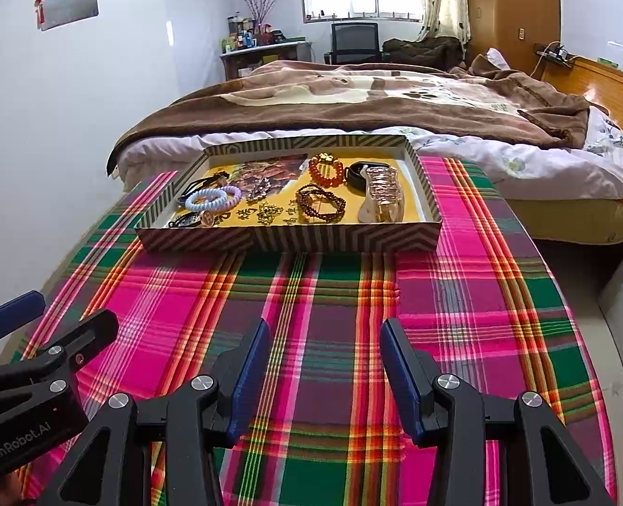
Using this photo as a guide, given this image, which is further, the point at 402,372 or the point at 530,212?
the point at 530,212

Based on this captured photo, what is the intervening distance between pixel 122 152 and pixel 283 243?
32.55 inches

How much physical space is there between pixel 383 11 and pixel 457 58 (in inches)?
33.62

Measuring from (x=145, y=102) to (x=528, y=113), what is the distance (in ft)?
6.721

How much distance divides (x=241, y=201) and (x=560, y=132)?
987 mm

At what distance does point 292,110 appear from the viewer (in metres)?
0.826

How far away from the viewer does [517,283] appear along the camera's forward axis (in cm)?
22.1

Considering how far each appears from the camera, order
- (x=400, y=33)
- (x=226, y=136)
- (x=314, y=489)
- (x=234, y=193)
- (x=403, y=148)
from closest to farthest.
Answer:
(x=314, y=489)
(x=234, y=193)
(x=403, y=148)
(x=226, y=136)
(x=400, y=33)

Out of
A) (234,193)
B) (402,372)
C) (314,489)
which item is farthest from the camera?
(234,193)

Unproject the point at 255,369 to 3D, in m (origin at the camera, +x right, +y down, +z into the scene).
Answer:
(-0.019, 0.040, 0.093)

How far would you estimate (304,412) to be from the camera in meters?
0.168

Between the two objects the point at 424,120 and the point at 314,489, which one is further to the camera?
the point at 424,120

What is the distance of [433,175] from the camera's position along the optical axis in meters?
0.378

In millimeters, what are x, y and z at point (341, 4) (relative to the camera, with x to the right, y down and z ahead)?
(257, -2376, 2026)

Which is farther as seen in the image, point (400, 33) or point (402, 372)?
point (400, 33)

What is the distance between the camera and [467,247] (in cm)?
26.5

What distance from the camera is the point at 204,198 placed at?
0.363m

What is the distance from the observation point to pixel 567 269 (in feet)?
2.653

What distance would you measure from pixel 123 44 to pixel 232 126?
1290 millimetres

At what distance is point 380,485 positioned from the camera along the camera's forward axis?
12.5cm

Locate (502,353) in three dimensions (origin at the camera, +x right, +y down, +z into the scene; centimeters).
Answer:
(14.2, 7.6, 17.6)

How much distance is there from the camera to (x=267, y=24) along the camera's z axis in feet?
7.161

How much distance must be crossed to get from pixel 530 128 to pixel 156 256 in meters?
1.070
